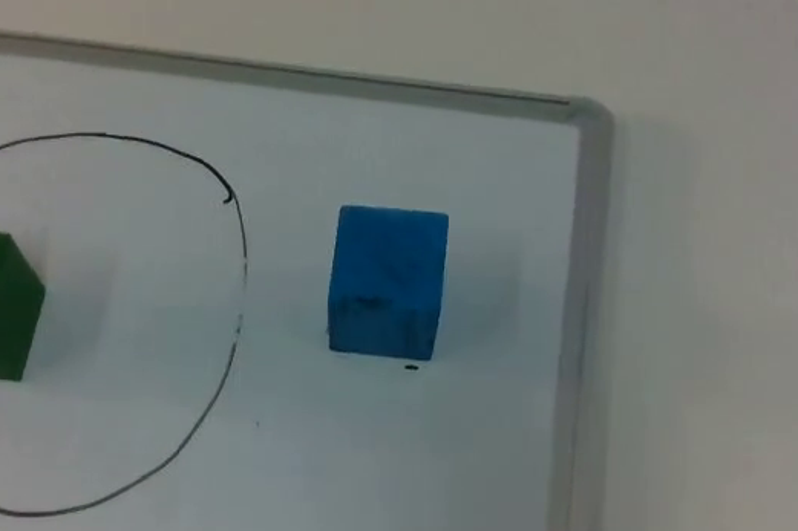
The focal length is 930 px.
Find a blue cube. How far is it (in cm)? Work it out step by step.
Location: (389, 251)
Edges: (379, 354), (394, 211)
Size in pixels = √((394 − 379)² + (354 − 211)²) = 144 px
True size ≈ 6.6 cm
Distance = focal length × true size / size in pixels = 930 × 6.6 / 144 = 42.6 cm
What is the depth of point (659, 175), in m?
0.483
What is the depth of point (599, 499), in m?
0.413
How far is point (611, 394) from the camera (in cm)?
43.4
